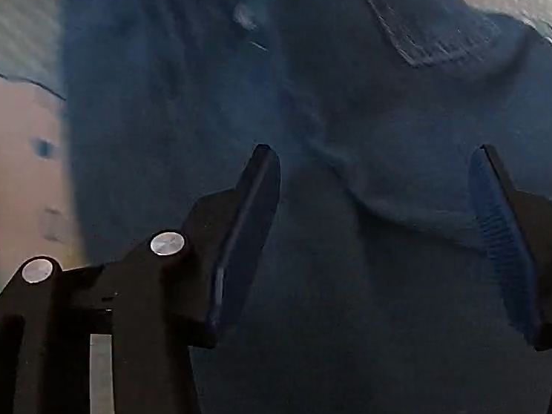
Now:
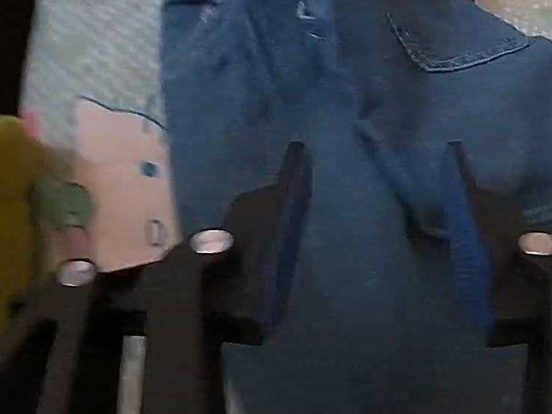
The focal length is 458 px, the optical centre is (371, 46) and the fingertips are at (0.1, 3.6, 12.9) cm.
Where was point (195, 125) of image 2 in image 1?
[96, 97]
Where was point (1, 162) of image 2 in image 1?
out of view
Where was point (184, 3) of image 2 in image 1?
out of view
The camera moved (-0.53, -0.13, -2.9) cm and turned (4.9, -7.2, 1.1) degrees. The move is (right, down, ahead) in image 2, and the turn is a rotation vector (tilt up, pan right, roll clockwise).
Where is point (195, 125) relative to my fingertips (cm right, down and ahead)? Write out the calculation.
Match in image 1: (96, 97)
Lens distortion: too large to triangulate
Depth by eye ≈ 17.2 cm
Right of the camera ≈ -7.0 cm
Down from the camera ≈ 3.2 cm
From the fingertips = (right, down, depth) − fingertips = (-7.0, 3.2, 17.2) − (0.1, 3.6, 12.9) = (-7.1, -0.4, 4.3) cm
Between the fingers? no
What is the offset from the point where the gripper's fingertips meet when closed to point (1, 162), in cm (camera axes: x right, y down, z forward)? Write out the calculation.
Match in image 1: out of view, so can't triangulate
Depth by eye ≈ 11.4 cm
Right of the camera ≈ -12.6 cm
Down from the camera ≈ 4.0 cm
From the fingertips = (right, down, depth) − fingertips = (-12.6, 4.0, 11.4) − (0.1, 3.6, 12.9) = (-12.7, 0.4, -1.5) cm
Between the fingers? no
